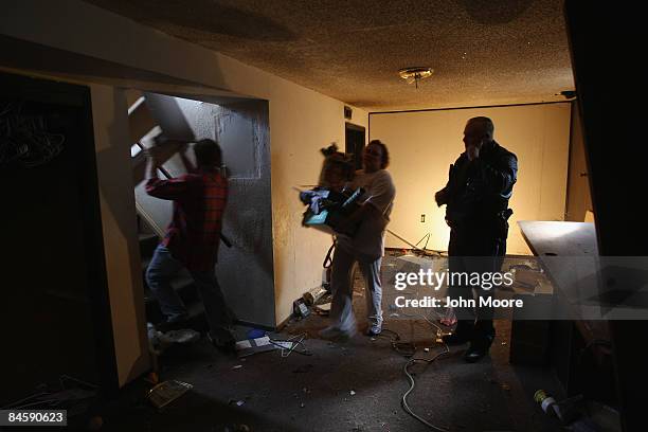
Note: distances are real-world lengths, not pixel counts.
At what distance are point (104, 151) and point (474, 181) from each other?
7.16ft

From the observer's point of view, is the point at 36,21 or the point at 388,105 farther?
the point at 388,105

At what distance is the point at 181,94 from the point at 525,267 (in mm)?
3913

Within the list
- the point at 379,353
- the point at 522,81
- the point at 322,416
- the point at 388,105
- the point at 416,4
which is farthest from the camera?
the point at 388,105

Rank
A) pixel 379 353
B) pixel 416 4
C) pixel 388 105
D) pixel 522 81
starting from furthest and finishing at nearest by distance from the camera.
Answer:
pixel 388 105, pixel 522 81, pixel 379 353, pixel 416 4

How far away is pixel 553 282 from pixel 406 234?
4008mm

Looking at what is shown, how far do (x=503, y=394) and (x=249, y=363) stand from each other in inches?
63.9

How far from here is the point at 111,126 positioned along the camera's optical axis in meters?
2.02

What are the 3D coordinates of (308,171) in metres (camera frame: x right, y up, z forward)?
(-0.15, 0.43, 3.56)

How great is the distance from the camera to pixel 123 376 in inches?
86.7

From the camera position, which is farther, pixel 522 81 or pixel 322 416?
pixel 522 81

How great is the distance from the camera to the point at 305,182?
3.50m

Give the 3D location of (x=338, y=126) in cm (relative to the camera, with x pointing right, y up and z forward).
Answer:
(16, 103, 427)

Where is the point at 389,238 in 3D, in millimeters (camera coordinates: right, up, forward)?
(987, -345, 5629)

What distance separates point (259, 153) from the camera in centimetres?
290

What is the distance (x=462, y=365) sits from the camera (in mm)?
2496

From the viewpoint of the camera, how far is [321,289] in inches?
153

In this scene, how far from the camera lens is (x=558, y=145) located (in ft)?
15.2

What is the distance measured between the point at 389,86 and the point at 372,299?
1.98 meters

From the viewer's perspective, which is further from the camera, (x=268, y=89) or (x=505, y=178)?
(x=268, y=89)

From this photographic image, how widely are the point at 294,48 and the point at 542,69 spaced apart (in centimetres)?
202

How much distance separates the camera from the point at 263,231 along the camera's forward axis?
3010mm

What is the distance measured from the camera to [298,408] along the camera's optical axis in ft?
6.85
